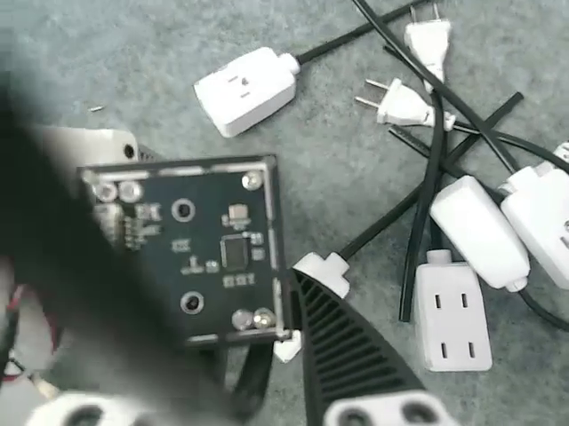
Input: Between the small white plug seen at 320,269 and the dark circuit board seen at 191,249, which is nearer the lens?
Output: dark circuit board
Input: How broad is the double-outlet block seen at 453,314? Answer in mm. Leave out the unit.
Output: 31
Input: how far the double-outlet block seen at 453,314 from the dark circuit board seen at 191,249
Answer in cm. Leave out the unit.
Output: 13.6
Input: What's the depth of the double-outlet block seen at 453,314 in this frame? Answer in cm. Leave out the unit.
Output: 18.4
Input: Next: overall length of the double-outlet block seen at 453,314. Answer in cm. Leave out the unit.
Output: 5.6
